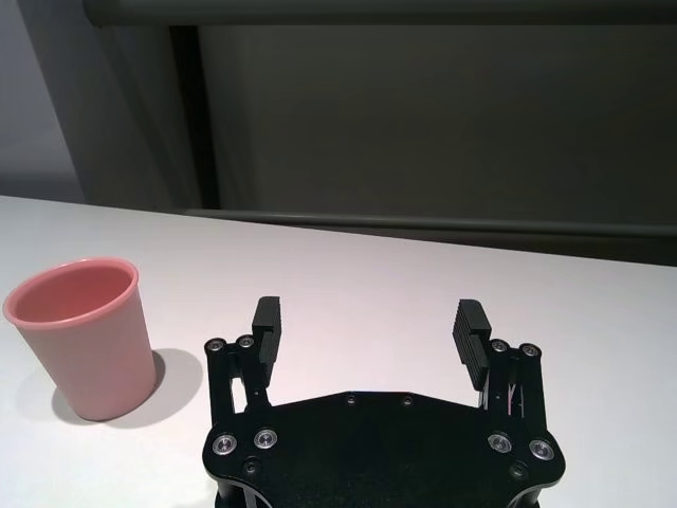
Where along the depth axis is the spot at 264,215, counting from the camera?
78.8 cm
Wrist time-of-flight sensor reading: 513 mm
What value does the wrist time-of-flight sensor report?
513 mm
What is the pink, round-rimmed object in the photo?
An open-topped cup
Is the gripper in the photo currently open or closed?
It is open.
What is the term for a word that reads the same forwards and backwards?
A palindrome
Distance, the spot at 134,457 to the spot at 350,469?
19.3 cm
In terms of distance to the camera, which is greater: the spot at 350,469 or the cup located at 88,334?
the cup located at 88,334
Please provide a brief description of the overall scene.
A black two-fingered gripper extends over a plain white surface, with its fingers spread apart. A pink cup stands on the left side of the surface. Behind it are a dark panel and grey horizontal rails.
